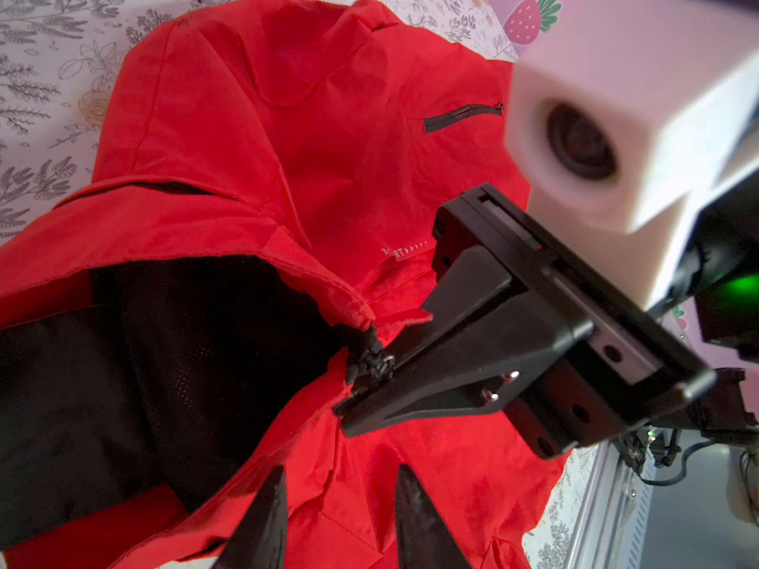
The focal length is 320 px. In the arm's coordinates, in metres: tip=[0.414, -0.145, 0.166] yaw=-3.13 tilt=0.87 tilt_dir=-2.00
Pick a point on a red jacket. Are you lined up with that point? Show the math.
Red jacket: pixel (273, 101)
Where the gripper would land if it went straight down: (256, 429)
Gap right in the picture ≈ -0.008 m (measured parallel to the ground, though from here the point appears right of the landing spot)
Gap up in the picture ≈ 0.241 m
Picture right, in the arm's axes = (cos(yaw), sin(yaw)) = (cos(-3.13), sin(-3.13)) = (-1.000, -0.012)
Picture up, in the arm's axes = (-sin(yaw), cos(yaw)) = (0.012, -1.000)
Move = gap right × picture right + gap up × picture up = -0.008 × (-1.000, -0.012) + 0.241 × (0.012, -1.000) = (0.011, -0.241) m
Goal = tip + move = (0.414, -0.145) + (0.011, -0.241) = (0.425, -0.386) m
Distance to move = √(0.011² + (-0.241)²) = 0.241 m
Lined up (within 0.02 m)? 0.241 ≥ 0.02, so no
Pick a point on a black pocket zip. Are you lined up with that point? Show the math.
Black pocket zip: pixel (434, 123)
Where the gripper would land if it went straight down: (256, 429)
Gap right in the picture ≈ 0.144 m
Gap up in the picture ≈ 0.260 m
Picture right, in the arm's axes = (cos(yaw), sin(yaw)) = (cos(-3.13), sin(-3.13)) = (-1.000, -0.012)
Picture up, in the arm's axes = (-sin(yaw), cos(yaw)) = (0.012, -1.000)
Move = gap right × picture right + gap up × picture up = 0.144 × (-1.000, -0.012) + 0.260 × (0.012, -1.000) = (-0.141, -0.262) m
Goal = tip + move = (0.414, -0.145) + (-0.141, -0.262) = (0.273, -0.407) m
Distance to move = √((-0.141)² + (-0.262)²) = 0.298 m
Lined up (within 0.02 m)? 0.298 ≥ 0.02, so no
